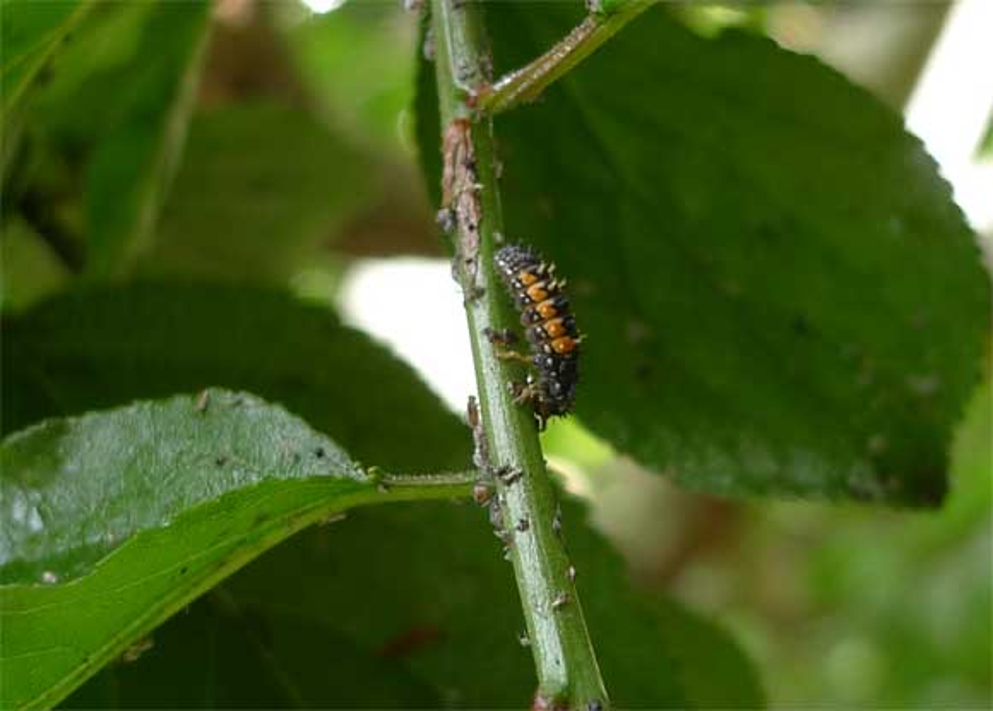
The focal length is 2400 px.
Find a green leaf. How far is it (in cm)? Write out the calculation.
Pixel: (743, 261)
Endpoints: (497, 4), (944, 492)
Size in the image = sqrt((944 - 497)^2 + (492 - 4)^2) = 662 px
True size ≈ 3.9 cm
Depth = focal length * true size / size in the image = 2400 * 3.9 / 662 = 14.1 cm
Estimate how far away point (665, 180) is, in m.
0.142
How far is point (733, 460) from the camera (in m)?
0.138
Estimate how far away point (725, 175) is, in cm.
14.2
